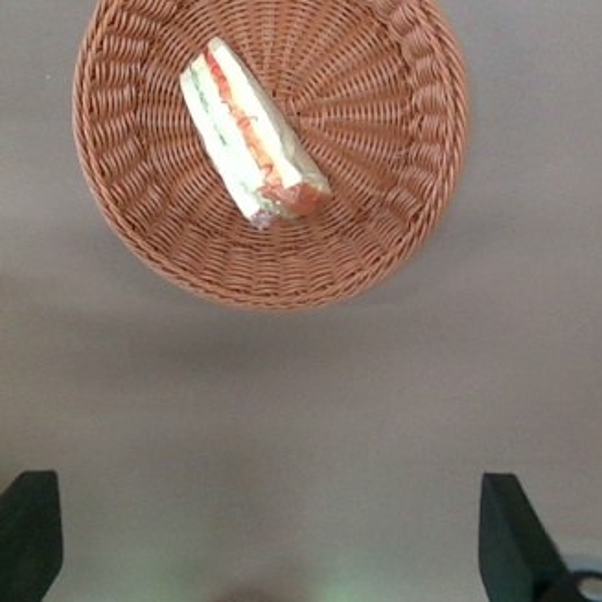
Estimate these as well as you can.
The sandwich vs the basket at (131, 197): smaller in real life is the sandwich.
Left/right direction to push the sandwich to the basket at (131, 197): left.
